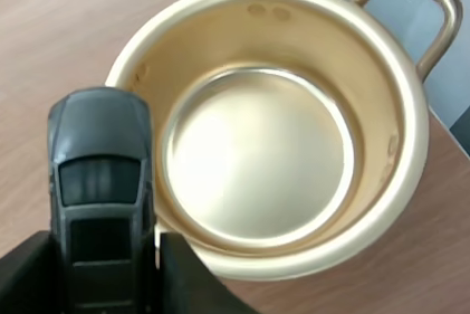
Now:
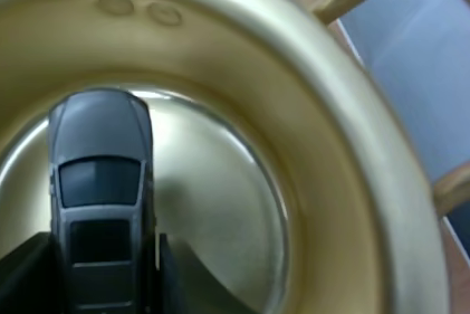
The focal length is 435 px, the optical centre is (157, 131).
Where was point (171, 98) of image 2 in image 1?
[276, 72]
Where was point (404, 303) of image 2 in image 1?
[406, 104]
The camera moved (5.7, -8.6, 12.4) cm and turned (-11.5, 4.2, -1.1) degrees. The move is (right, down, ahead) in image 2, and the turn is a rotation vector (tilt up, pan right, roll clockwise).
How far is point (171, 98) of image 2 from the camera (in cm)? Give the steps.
In image 1: (276, 72)
Lens distortion: small
Without the rotation = (276, 72) rotated by (11.5, -4.2, 1.1) degrees = (249, -17)
Shift in y = -17 - 98 = -115 px
Pixels from centre = -17 - 131 = -148 px
Depth = (focal length * move down - pixels from centre * move ahead) / shift = (435 * (-8.6) - (-148) * 12.4) / (-115) = (-3741 - (-1835.2)) / (-115) = -1905.8 / (-115) = 16.6 cm
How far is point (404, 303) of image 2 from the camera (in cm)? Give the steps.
In image 1: (406, 104)
Lens distortion: small
Without the rotation = (406, 104) rotated by (11.5, -4.2, 1.1) degrees = (374, 21)
Shift in y = 21 - 303 = -282 px
Pixels from centre = 21 - 131 = -110 px
Depth = (focal length * move down - pixels from centre * move ahead) / shift = (435 * (-8.6) - (-110) * 12.4) / (-282) = (-3741 - (-1364)) / (-282) = -2377 / (-282) = 8.4 cm
